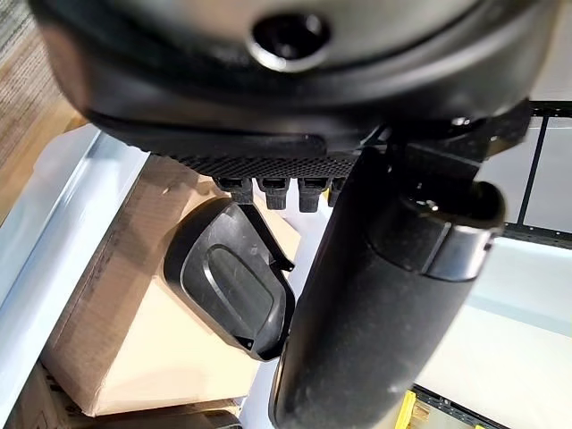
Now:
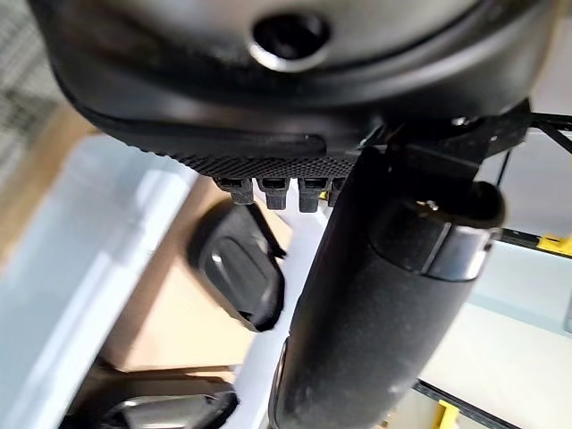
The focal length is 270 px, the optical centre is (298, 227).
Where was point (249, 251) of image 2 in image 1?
[249, 263]
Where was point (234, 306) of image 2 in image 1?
[230, 330]
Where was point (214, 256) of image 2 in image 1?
[204, 268]
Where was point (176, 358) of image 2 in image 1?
[162, 396]
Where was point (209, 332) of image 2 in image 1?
[203, 362]
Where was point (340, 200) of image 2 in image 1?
on the gripper
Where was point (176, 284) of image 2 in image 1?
[157, 305]
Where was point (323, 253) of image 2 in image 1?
on the gripper
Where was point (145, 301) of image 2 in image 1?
[119, 327]
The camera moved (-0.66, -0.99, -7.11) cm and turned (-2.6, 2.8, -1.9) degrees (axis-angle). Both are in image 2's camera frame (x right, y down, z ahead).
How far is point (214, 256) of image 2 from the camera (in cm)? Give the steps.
In image 1: (204, 268)
Lens distortion: small
Corrected for the turn = (204, 268) rotated by (2.6, -2.8, 1.9) degrees = (188, 253)
Shift in x = 188 - 214 = -26 px
Pixels from centre = 188 - 298 = -110 px
Depth = (focal length * move right - pixels from centre * move ahead) / shift = (270 * (-0.66) - (-110) * (-7.11)) / (-26) = (-178.2 - 782.1) / (-26) = -960.3 / (-26) = 36.9 cm
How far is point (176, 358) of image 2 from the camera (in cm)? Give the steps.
In image 1: (162, 396)
Lens distortion: small
Corrected for the turn = (162, 396) rotated by (2.6, -2.8, 1.9) degrees = (144, 379)
Shift in x = 144 - 176 = -32 px
Pixels from centre = 144 - 298 = -154 px
Depth = (focal length * move right - pixels from centre * move ahead) / shift = (270 * (-0.66) - (-154) * (-7.11)) / (-32) = (-178.2 - 1094.94) / (-32) = -1273.14 / (-32) = 39.8 cm
